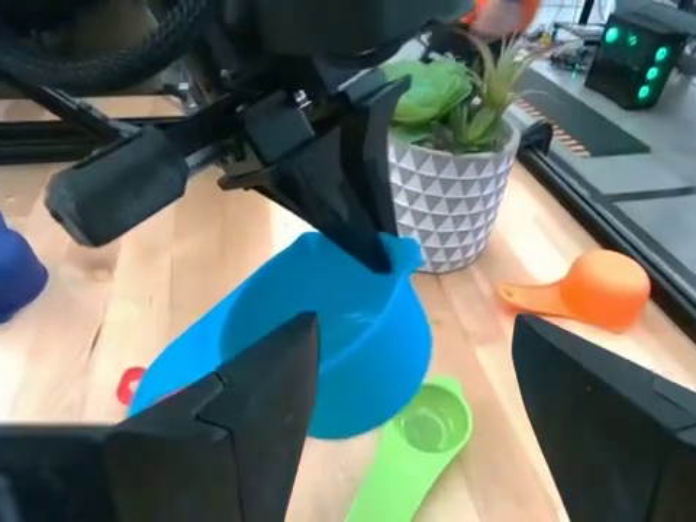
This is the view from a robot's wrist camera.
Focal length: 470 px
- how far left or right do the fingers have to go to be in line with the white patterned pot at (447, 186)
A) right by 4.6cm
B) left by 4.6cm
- A)
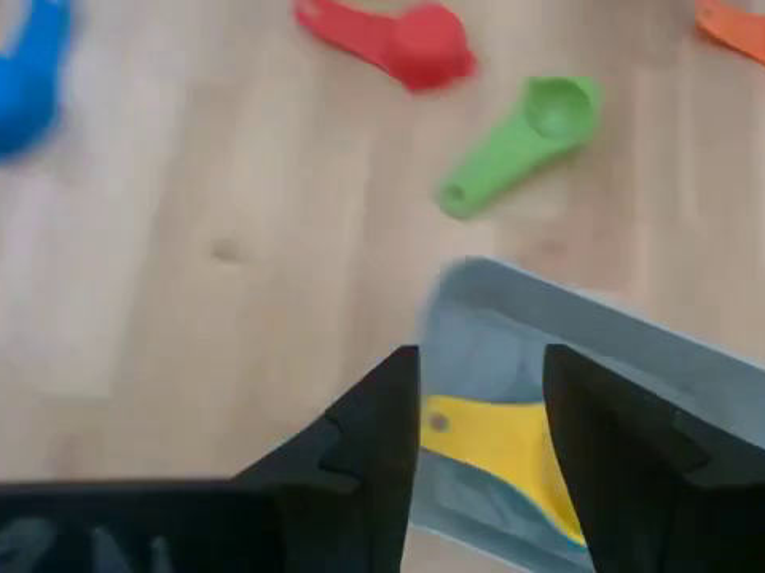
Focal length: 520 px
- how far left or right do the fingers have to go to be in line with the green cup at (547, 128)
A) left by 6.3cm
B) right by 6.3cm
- B)
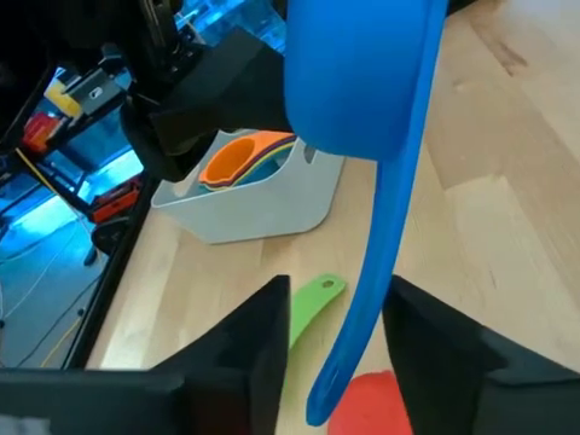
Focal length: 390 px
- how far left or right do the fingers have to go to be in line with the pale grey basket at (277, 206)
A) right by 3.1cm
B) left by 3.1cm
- B)
